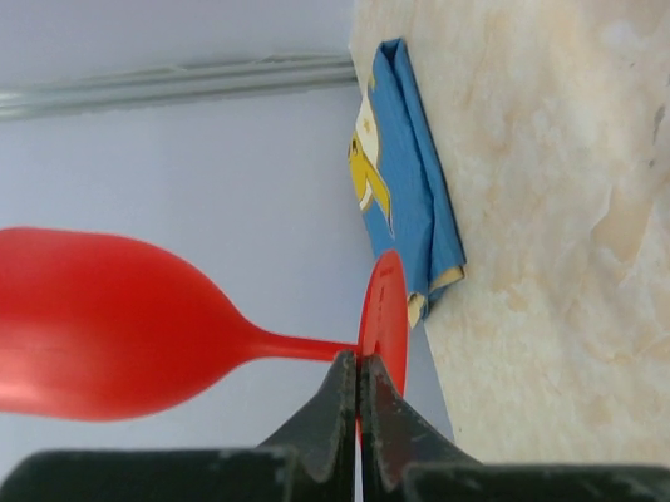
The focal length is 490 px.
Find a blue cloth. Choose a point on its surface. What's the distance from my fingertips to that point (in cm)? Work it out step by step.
Where the fingertips would meet: at (362, 365), depth ≈ 14.9 cm
Blue cloth: at (395, 168), depth ≈ 48.6 cm
Forward = object depth − fingertip depth = 48.6 − 14.9 = 33.7 cm
Right of the fingertips ≈ 3.6 cm
Down from the fingertips ≈ -15.1 cm
Distance = √(forward² + right² + down²) = √(33.7² + 3.6² + (-15.1)²) = 37.1 cm
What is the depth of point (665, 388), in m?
0.20
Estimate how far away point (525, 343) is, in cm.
31.9
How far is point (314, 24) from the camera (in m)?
0.66
